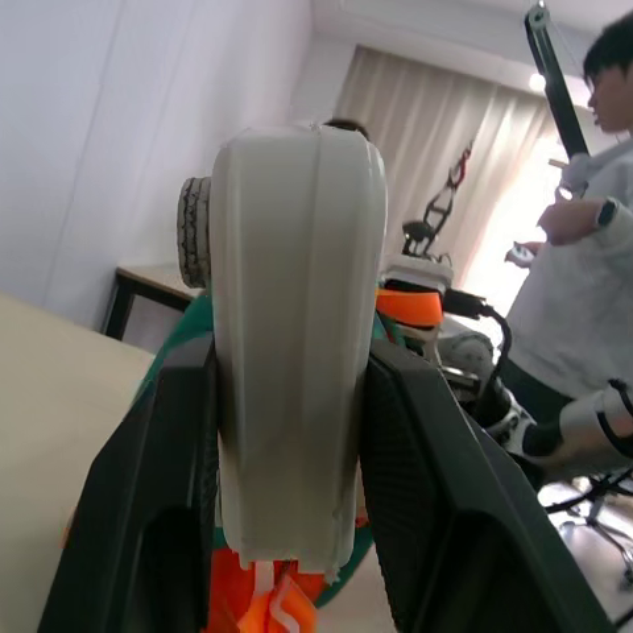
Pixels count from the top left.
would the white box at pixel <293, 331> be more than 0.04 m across No.
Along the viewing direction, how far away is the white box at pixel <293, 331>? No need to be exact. 0.08 m.
